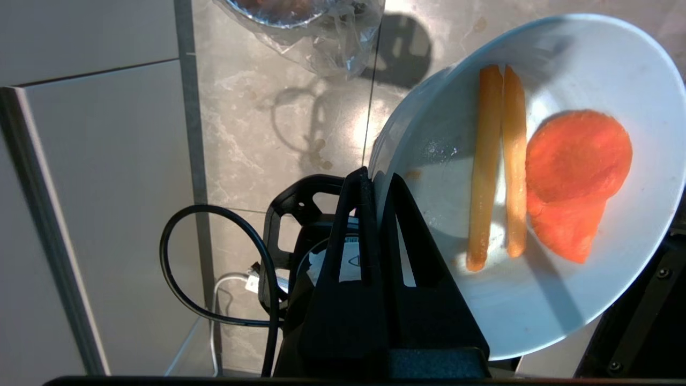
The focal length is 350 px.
If you stretched a string from the trash bin at x=300, y=22 straight to the dish at x=563, y=300, how long would it be (cm)? Tell me briefly.
=> I get 40.2 centimetres.
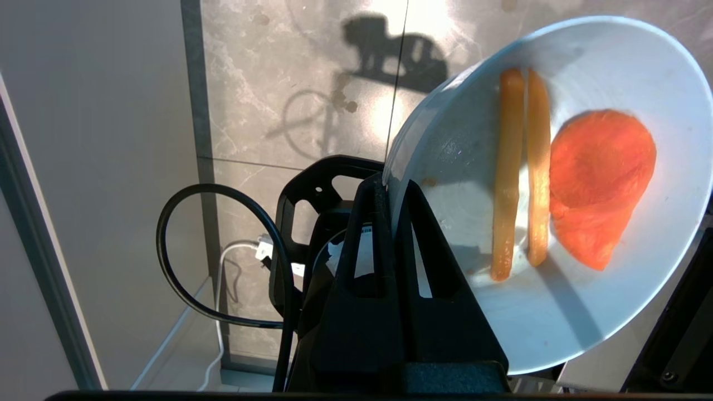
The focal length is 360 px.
If you stretched a string from pixel x=337, y=98 straight to pixel x=94, y=225, how long would it be (cm)? Tell me briefly.
=> I get 44.8 centimetres.
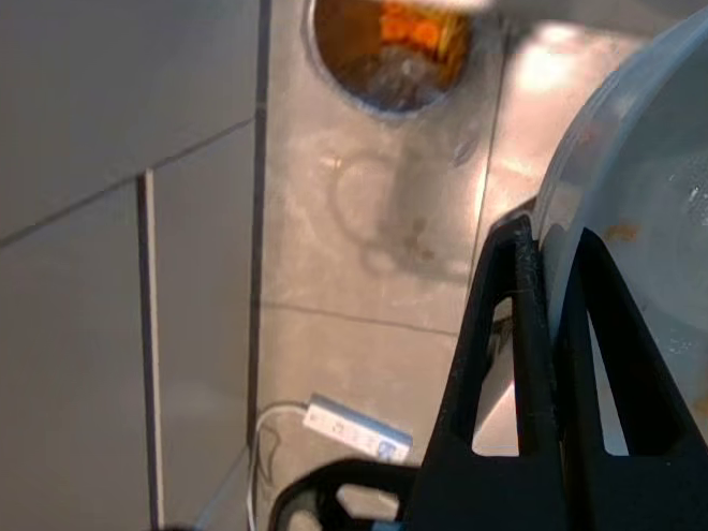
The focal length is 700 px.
If you stretched a string from the tiled floor at x=64, y=151 straight to pixel x=165, y=306, how long would it be (cm)? Tell me briefly.
=> I get 29.7 centimetres.
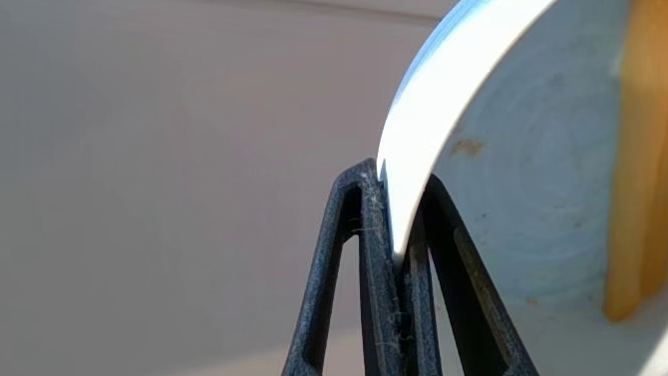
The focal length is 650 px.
If you stretched a string from the yellow stick at x=655, y=127 straight to the dish at x=538, y=179, how long would it be (cm)? Tell me briefly.
=> I get 3.3 centimetres.
